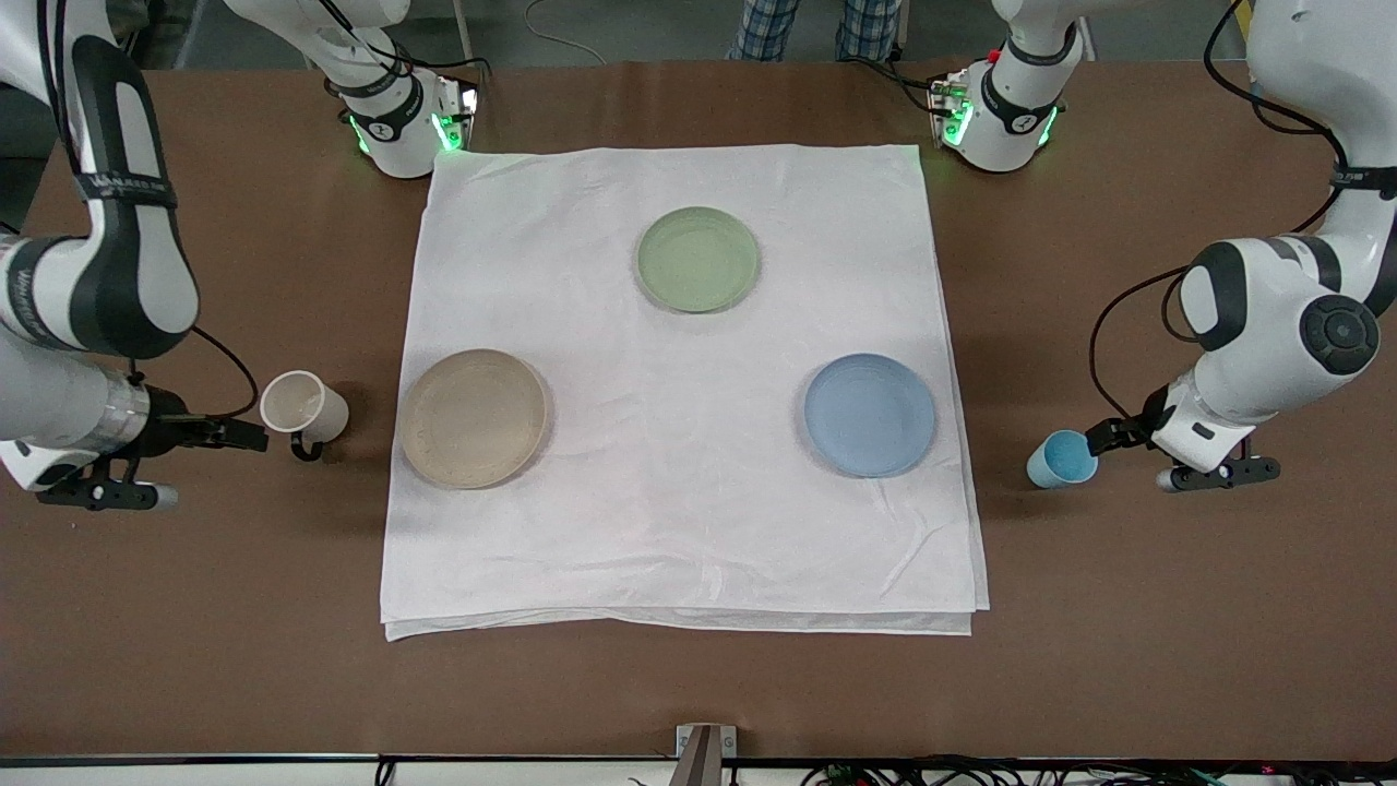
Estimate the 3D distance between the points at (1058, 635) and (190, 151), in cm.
170.5
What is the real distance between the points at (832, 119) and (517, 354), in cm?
73.0
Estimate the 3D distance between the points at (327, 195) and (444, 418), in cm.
50.9
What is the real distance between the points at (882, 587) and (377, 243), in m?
1.03
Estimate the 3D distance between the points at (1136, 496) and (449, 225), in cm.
120.7
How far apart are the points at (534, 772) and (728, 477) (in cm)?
48.9
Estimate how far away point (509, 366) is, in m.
1.14
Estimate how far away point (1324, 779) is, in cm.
92.6
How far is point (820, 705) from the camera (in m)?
0.98
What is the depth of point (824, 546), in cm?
103.9
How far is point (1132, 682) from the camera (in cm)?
98.1
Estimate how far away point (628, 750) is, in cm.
96.3
